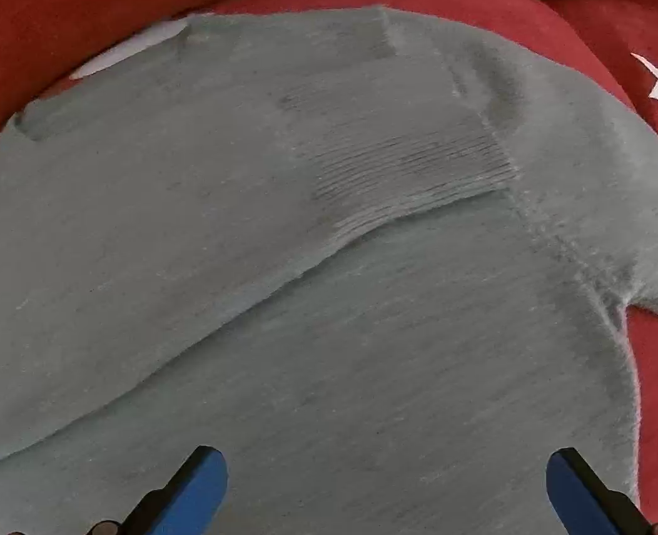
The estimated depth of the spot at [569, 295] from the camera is 134 millimetres.
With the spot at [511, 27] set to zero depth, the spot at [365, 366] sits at -67 millimetres.
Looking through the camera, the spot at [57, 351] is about 136 millimetres away.
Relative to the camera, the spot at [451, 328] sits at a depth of 133 millimetres.
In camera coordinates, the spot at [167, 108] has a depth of 172 millimetres.
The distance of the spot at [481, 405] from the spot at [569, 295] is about 59 millimetres.
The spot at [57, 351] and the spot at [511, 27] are 305 millimetres apart.
